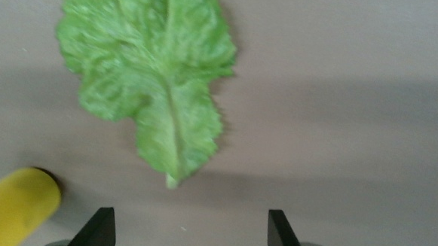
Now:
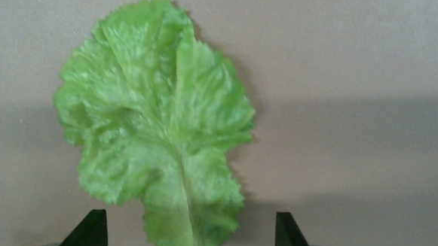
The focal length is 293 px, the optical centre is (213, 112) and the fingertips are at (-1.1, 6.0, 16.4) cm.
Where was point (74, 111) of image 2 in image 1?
[74, 41]
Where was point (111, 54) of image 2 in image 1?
out of view
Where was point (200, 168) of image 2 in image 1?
[185, 97]
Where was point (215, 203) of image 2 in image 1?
[197, 129]
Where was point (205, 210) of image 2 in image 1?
[188, 134]
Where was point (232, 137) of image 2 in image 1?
[214, 71]
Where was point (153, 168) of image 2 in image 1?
[145, 94]
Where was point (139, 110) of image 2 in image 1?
[133, 43]
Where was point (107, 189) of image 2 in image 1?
[104, 108]
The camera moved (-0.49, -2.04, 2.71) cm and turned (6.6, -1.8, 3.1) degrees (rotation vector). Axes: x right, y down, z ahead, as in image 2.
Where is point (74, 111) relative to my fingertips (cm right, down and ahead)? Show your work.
Same point in image 1: (74, 41)
Lens distortion: small
With the camera's turn undone = (74, 41) rotated by (-6.6, 1.8, -3.1) degrees = (85, 84)
Disparity in y = 84 − 111 = -27 px
Pixels from centre = 84 − 112 = -28 px
Depth = (focal length × move down − pixels from centre × move ahead) ÷ disparity = (293 × (-2.04) − (-28) × 2.71) ÷ (-27) = (-597.72 − (-75.88)) ÷ (-27) = -521.84 ÷ (-27) = 19.3 cm
Right of the camera = (x − centre x) × depth ÷ focal length = (74 − 213) × 19.3 ÷ 293 = -9.2 cm
Down from the camera = (y − centre y) × depth ÷ focal length = (111 − 112) × 19.3 ÷ 293 = -0.1 cm
From the fingertips = (right, down, depth) − fingertips = (-9.2, -0.1, 19.3) − (-1.1, 6.0, 16.4) = (-8.1, -6.1, 2.9) cm
Between the fingers? no
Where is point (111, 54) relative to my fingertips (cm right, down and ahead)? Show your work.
Same point in image 1: out of view, so can't triangulate
Depth by eye ≈ 17.7 cm
Right of the camera = (x − centre x) × depth ÷ focal length = (111 − 213) × 17.7 ÷ 293 = -6.2 cm
Down from the camera = (y − centre y) × depth ÷ focal length = (54 − 112) × 17.7 ÷ 293 = -3.5 cm
From the fingertips = (right, down, depth) − fingertips = (-6.2, -3.5, 17.7) − (-1.1, 6.0, 16.4) = (-5.1, -9.5, 1.3) cm
Between the fingers? no
